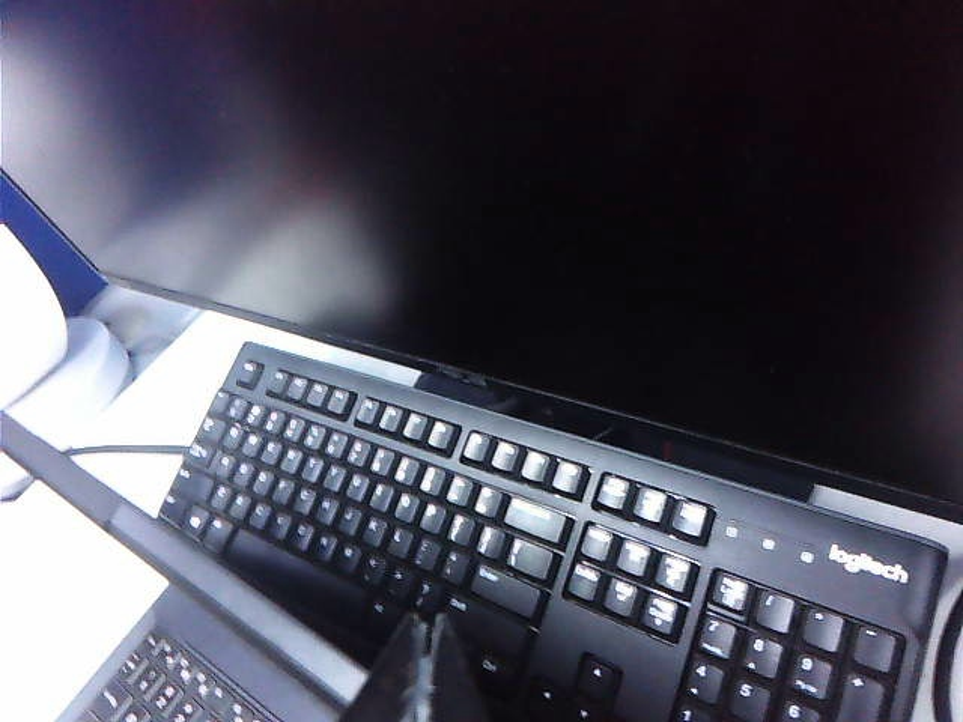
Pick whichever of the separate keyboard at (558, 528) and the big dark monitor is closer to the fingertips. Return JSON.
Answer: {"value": "big dark monitor"}
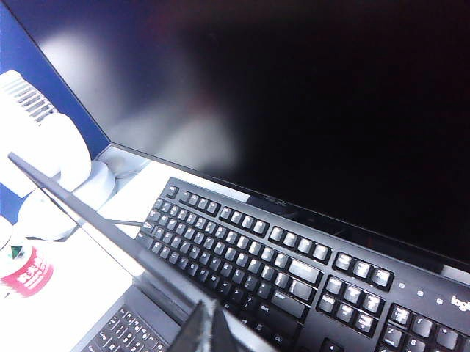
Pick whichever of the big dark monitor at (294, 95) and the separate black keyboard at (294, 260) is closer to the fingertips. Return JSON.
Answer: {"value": "big dark monitor"}
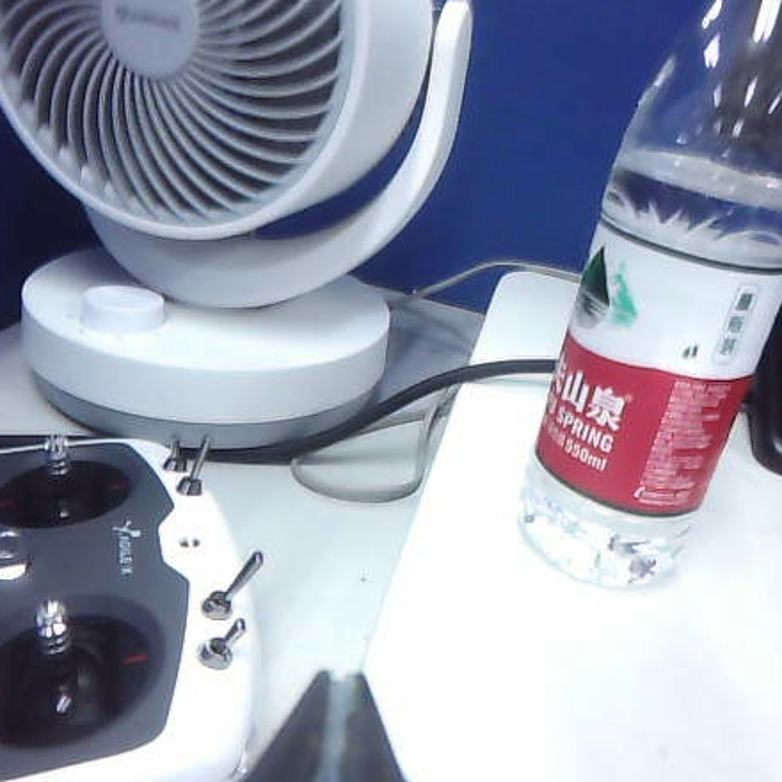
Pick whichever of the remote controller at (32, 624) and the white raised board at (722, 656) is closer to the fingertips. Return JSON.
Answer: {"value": "remote controller"}
